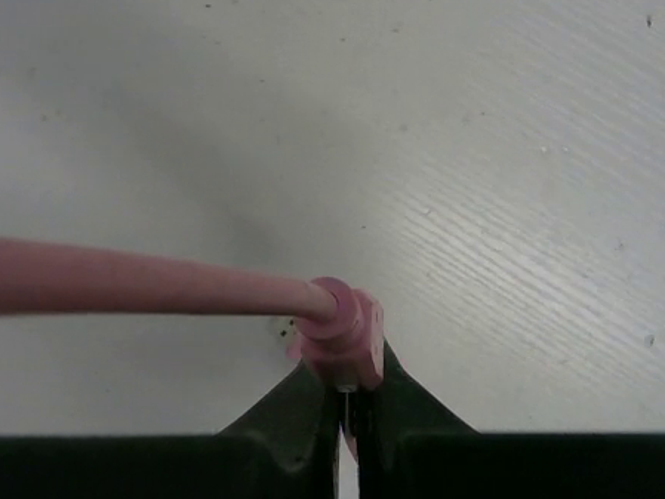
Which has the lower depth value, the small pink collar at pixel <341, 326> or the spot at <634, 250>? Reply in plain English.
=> The small pink collar at pixel <341, 326>, I think.
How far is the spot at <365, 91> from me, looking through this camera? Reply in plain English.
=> About 22.8 centimeters.
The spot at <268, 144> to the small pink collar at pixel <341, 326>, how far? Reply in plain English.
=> Around 14.7 centimeters, point to point.
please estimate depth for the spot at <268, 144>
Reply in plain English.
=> It's roughly 23.2 centimeters from the lens.
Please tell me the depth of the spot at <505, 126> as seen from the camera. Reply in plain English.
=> Estimated at 22.7 centimeters.
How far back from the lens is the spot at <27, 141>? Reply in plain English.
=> It's 23.6 centimeters away.
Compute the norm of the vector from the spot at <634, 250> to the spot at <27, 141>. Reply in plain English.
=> That's roughly 24.8 centimeters.
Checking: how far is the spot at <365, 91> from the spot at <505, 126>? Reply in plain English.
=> They're about 5.7 centimeters apart.
